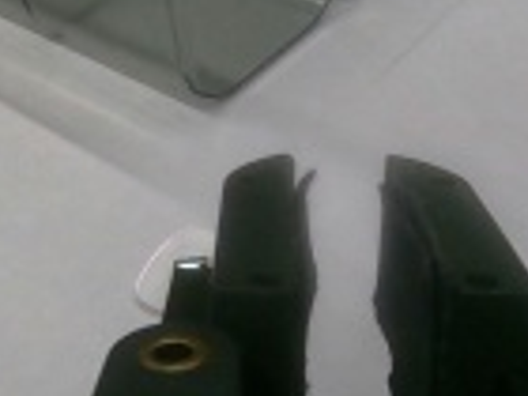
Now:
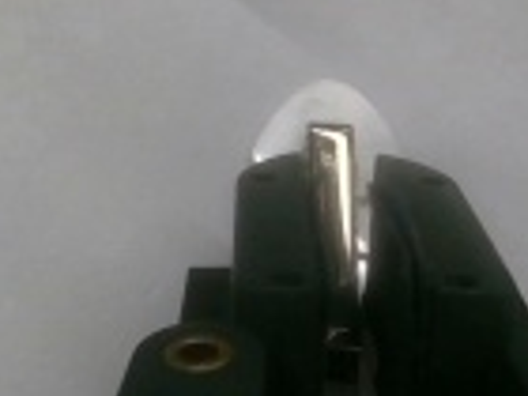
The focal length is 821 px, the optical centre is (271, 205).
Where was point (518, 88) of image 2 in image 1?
[345, 209]
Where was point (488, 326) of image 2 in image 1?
on the gripper
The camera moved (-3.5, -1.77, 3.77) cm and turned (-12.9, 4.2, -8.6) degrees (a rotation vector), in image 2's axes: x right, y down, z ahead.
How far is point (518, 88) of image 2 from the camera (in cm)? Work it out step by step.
Match in image 1: (345, 209)
Lens distortion: small
With the camera's turn undone = (345, 209) rotated by (12.9, -4.2, 8.6) degrees = (298, 29)
Disparity in x = 298 - 518 = -220 px
Pixels from centre = 298 - 271 = 27 px
Depth = (focal length * move right - pixels from centre * move ahead) / disparity = (821 * (-3.5) - 27 * 3.77) / (-220) = (-2873.5 - 101.79) / (-220) = -2975.29 / (-220) = 13.5 cm
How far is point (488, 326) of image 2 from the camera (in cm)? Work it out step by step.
Match in image 1: it moves with the camera, so can't triangulate
Depth by eye: about 7.4 cm
